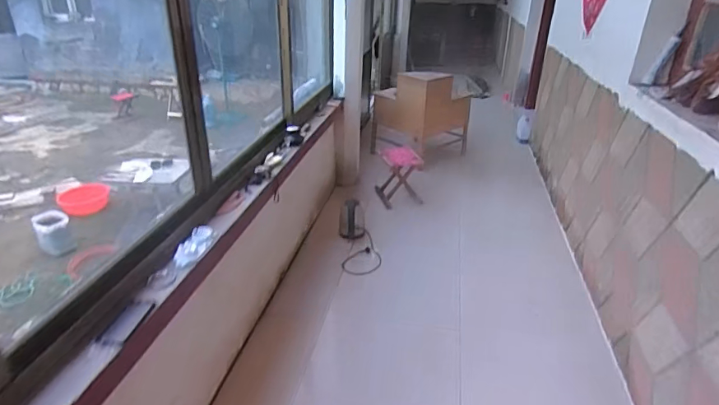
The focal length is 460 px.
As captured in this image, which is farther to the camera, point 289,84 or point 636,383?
point 289,84

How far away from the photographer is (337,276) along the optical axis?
2253 millimetres

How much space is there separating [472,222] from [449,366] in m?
1.04

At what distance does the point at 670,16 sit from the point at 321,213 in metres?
1.88

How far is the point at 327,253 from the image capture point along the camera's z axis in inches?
93.21

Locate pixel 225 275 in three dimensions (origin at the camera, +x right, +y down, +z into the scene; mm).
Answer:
(-453, 247, 1551)

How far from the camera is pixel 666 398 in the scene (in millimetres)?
1370

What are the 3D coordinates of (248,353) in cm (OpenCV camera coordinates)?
(-44.5, 60.3, 182.6)

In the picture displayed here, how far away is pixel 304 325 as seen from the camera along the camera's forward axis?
2.02 m

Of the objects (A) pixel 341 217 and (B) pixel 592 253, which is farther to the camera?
(A) pixel 341 217

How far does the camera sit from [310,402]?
1990 mm

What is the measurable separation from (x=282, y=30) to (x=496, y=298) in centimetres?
157.9

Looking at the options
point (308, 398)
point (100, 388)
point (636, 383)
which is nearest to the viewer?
point (100, 388)

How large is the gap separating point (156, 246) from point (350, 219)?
51.51 inches

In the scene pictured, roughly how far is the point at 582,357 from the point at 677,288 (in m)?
0.50

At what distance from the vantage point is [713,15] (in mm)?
1679

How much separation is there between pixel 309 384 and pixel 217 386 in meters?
0.48

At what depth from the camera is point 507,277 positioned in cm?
224.1

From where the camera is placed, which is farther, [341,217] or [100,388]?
[341,217]

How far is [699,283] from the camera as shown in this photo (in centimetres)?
130.2

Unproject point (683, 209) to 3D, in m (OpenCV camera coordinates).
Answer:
(1.010, 0.022, 1.427)

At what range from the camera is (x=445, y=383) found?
1.85 m

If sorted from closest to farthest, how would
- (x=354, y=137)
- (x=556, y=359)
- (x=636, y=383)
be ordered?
(x=636, y=383), (x=556, y=359), (x=354, y=137)
